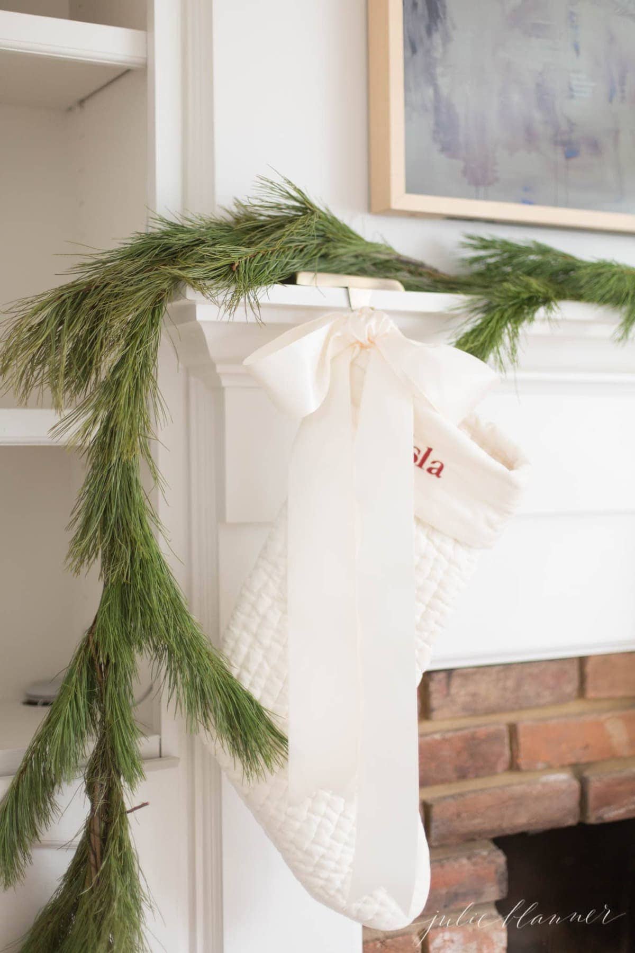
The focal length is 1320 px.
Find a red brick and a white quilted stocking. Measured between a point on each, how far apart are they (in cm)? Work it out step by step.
Red brick: at (500, 687), depth ≈ 135.1 cm
White quilted stocking: at (445, 562), depth ≈ 112.6 cm
Difference in the image plane ≈ 16.2 cm
Depth difference = 135.1 - 112.6 = 22.5 cm
Distance = √(difference in the image plane² + depth difference²) = √(16.2² + 22.5²) = 27.7 cm
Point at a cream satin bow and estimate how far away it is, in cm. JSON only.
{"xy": [359, 570], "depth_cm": 108.5}
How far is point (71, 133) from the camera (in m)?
1.401
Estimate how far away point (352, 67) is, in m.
1.247
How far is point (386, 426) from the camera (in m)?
1.091
